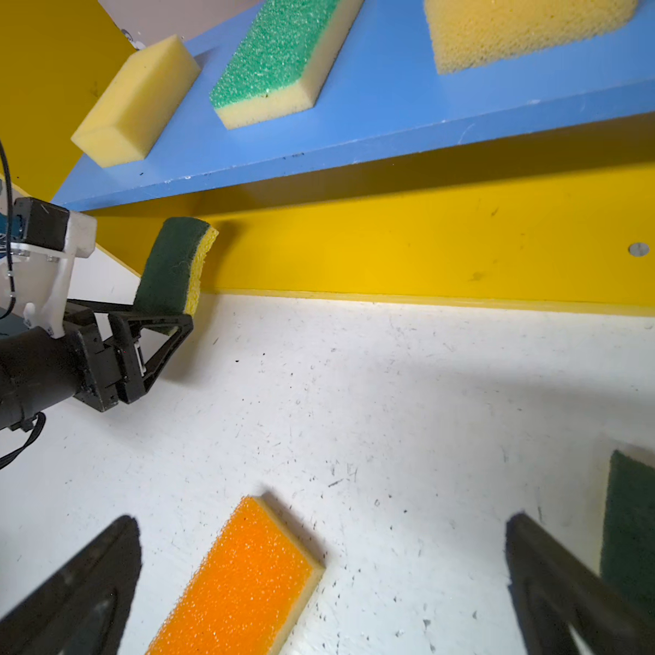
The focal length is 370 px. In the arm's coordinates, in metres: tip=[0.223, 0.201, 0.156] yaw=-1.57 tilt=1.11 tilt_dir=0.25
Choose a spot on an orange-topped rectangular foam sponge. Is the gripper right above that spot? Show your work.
Orange-topped rectangular foam sponge: pixel (254, 583)
Spot straight below the gripper: (437, 559)
Error right in the picture ≈ -0.109 m
Error up in the picture ≈ -0.010 m
Picture right, in the arm's axes = (cos(yaw), sin(yaw)) = (cos(-1.57), sin(-1.57)) = (0.001, -1.000)
Picture up, in the arm's axes = (-sin(yaw), cos(yaw)) = (1.000, 0.001)
Move = error right * picture right + error up * picture up = -0.109 * (0.001, -1.000) + (-0.010) * (1.000, 0.001) = (-0.010, 0.109) m
New position = tip + move = (0.223, 0.201) + (-0.010, 0.109) = (0.213, 0.310) m
Length of the move = sqrt((-0.010)^2 + 0.109^2) = 0.109 m
Lined up (within 0.02 m)? 0.109 >= 0.02, so no
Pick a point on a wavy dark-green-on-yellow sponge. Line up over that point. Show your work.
Wavy dark-green-on-yellow sponge: pixel (170, 285)
Spot straight below the gripper: (437, 559)
Error right in the picture ≈ -0.210 m
Error up in the picture ≈ 0.218 m
Picture right, in the arm's axes = (cos(yaw), sin(yaw)) = (cos(-1.57), sin(-1.57)) = (0.001, -1.000)
Picture up, in the arm's axes = (-sin(yaw), cos(yaw)) = (1.000, 0.001)
Move = error right * picture right + error up * picture up = -0.210 * (0.001, -1.000) + 0.218 * (1.000, 0.001) = (0.218, 0.210) m
New position = tip + move = (0.223, 0.201) + (0.218, 0.210) = (0.441, 0.411) m
Length of the move = sqrt(0.218^2 + 0.210^2) = 0.303 m
Lined up before the move (within 0.02 m)? 0.303 >= 0.02, so no
